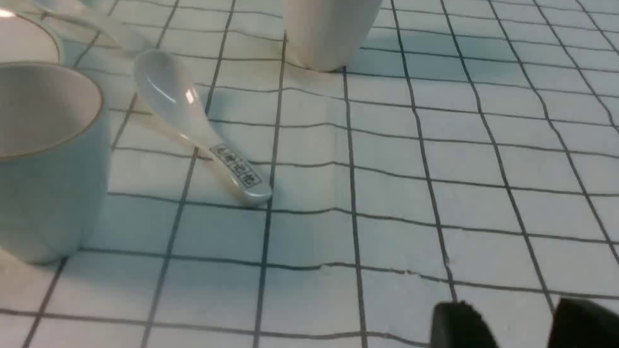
### What's the as-the-crow-flies distance from the cup at x=13, y=157 to the spot at pixel x=170, y=130? (Unit: centimetres) Roughly is fine.
15 cm.

### Report the point-to-point distance between the spot at pixel x=514, y=239 and the spot at pixel x=336, y=105. (Unit: centimetres) Roughly is fine.
15 cm.

### how far away is the cup at x=13, y=157 from the camera in this shot
(Unit: centimetres) Roughly is fine.
21 cm.

### How far from the spot at pixel x=114, y=321 is the spot at pixel x=532, y=120? (Unit: centimetres) Roughly is fine.
31 cm.

### Estimate the distance from the camera to the spot at pixel x=382, y=149. (Unit: centimetres) Roughly is fine.
37 cm.

### The spot at pixel x=114, y=321 or the spot at pixel x=170, y=130: which one is farther away from the camera?
The spot at pixel x=170, y=130.

### which is deeper the spot at pixel x=514, y=239 or the spot at pixel x=336, y=105
The spot at pixel x=336, y=105.

### Looking at this photo, what's the depth of the spot at pixel x=532, y=120? (Unit: centimetres) Roughly is fine.
41 cm.

